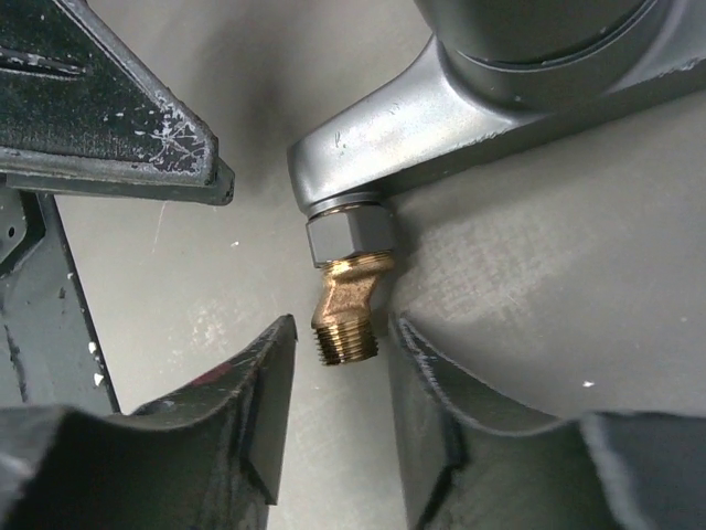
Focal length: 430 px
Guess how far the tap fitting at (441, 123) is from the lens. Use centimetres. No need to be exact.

12

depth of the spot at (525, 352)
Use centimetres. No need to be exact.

13

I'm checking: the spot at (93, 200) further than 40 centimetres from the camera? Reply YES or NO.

NO

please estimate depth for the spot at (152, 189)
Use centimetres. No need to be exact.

16

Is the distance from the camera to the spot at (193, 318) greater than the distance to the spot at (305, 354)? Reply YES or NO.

YES

